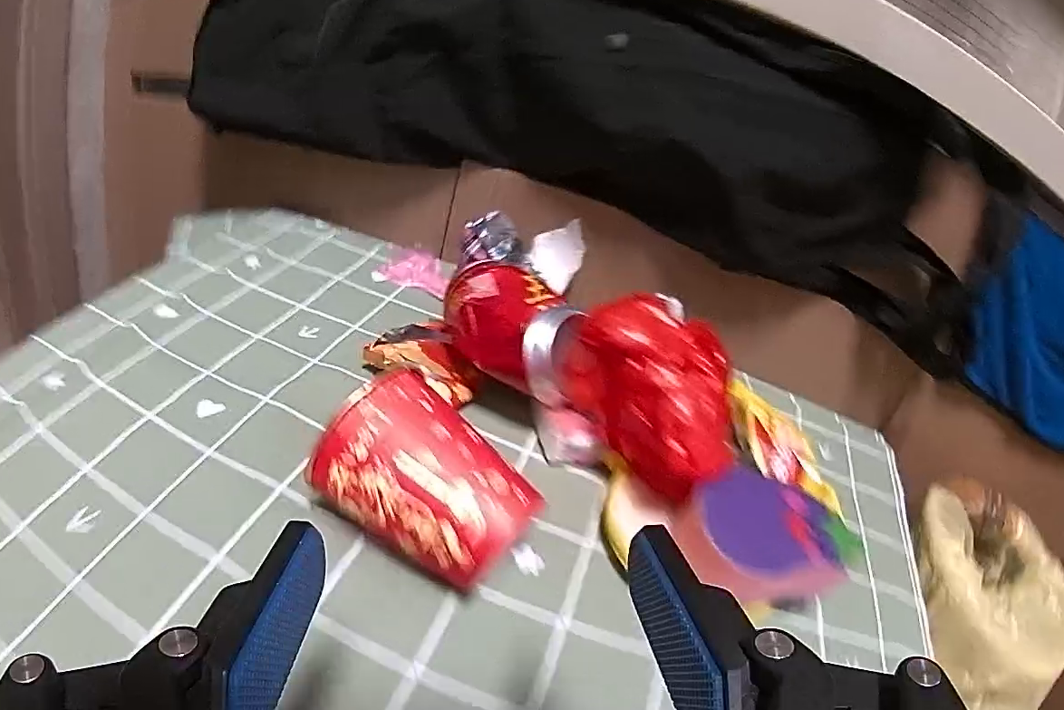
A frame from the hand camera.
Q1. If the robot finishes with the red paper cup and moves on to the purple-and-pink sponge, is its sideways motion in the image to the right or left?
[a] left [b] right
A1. [b] right

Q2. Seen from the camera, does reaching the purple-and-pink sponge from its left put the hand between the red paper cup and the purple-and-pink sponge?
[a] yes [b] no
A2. [a] yes

